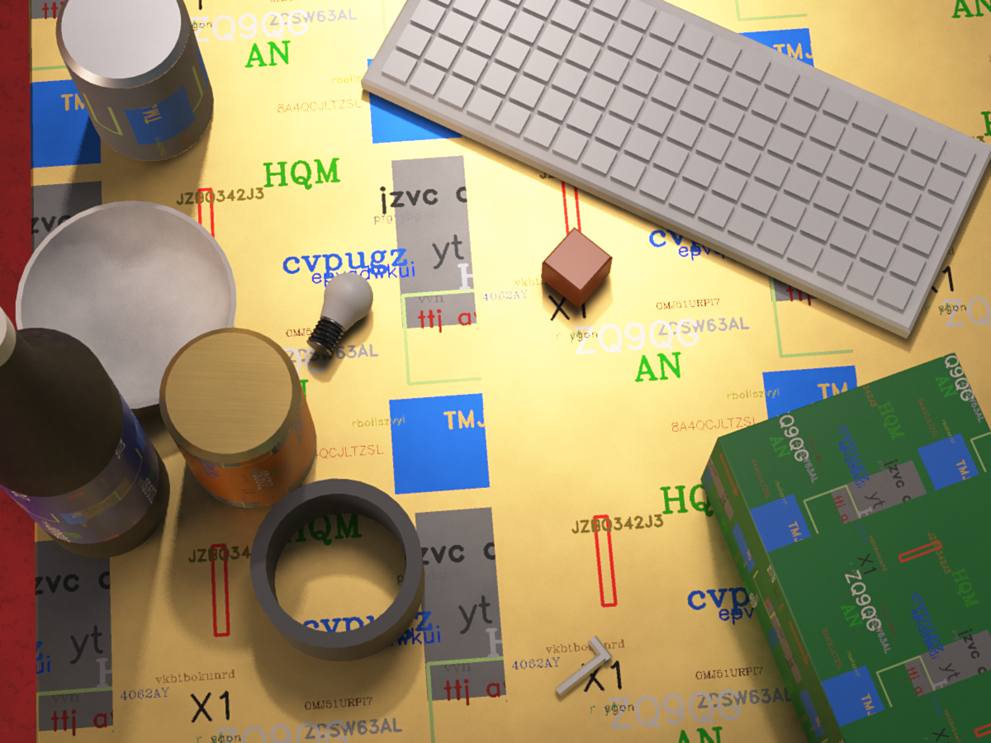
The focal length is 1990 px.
Tell me how far it is between the bulb at [340, 309] and the point at [120, 64]. -> My estimate is 7.2in.
In this picture, how far from the camera is the cube at [576, 267]? -> It's 45.1in away.
How far does the camera sit from the hex key at [586, 667]? -> 43.4in or so.
What depth would a depth sensor at the camera report for the can at [137, 73]? -> Roughly 43.0in from the viewpoint.
Say the depth of the bulb at [340, 309]. -> It's roughly 44.9in from the lens.
Is the point at [732, 139] farther from the camera than the point at [913, 699]? -> yes
Tell me the distance from the camera to the point at [796, 319]. -> It's 45.9in away.
